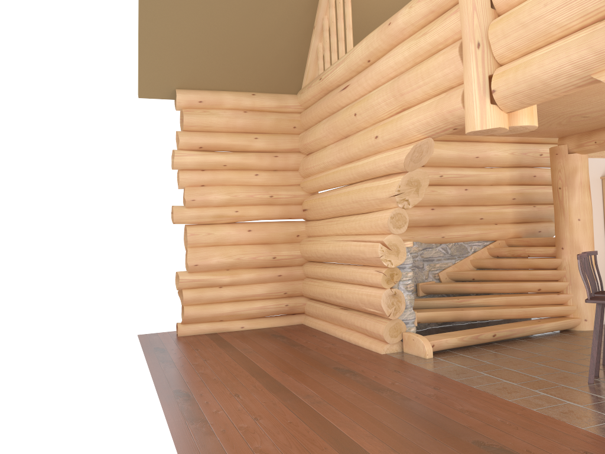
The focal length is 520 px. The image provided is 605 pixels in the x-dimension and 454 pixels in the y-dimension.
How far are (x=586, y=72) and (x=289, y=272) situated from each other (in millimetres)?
6661

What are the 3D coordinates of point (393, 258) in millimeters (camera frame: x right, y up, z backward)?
(1240, -424, -7166)

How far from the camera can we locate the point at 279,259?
9.79m

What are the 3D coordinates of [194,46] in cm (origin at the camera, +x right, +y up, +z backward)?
(-186, 308, -897)

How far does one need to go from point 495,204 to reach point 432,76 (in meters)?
4.27

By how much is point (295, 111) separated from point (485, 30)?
5365 millimetres

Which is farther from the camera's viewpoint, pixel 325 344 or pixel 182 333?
pixel 182 333

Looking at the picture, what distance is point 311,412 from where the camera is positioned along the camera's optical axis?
489 cm

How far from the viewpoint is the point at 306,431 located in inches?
174

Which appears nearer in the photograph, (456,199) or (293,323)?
(456,199)

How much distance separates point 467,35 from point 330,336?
5179 millimetres

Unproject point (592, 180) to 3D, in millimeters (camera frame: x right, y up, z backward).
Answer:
(4731, 767, -8554)

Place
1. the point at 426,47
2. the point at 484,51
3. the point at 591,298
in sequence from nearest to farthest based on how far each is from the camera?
the point at 484,51 < the point at 591,298 < the point at 426,47

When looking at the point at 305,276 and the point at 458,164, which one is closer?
the point at 458,164

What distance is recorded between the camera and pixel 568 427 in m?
4.24

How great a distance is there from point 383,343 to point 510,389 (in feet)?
7.20

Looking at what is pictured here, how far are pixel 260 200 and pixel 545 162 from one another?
5.34 metres

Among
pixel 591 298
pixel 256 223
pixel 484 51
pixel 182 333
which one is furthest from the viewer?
pixel 256 223

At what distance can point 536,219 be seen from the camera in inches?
381

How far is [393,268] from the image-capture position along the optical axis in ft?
23.7

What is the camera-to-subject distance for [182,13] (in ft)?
28.2

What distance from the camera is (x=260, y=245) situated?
9.82 meters

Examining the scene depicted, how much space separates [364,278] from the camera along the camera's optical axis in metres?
7.61
